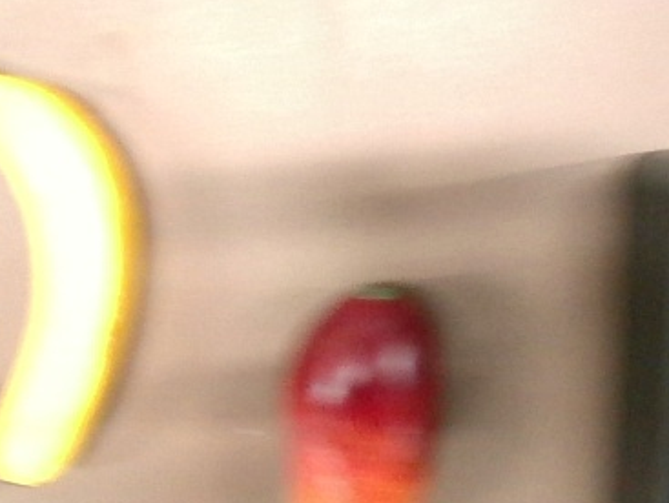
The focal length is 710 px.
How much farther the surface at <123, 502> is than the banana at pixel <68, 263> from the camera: 6.2 cm.
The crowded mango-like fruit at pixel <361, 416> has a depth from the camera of 26.6 cm.
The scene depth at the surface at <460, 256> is 30.7 cm.
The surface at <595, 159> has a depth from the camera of 29.4 cm.
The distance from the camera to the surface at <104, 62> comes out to 29.8 cm.
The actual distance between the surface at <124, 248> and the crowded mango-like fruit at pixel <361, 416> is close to 12.2 cm.
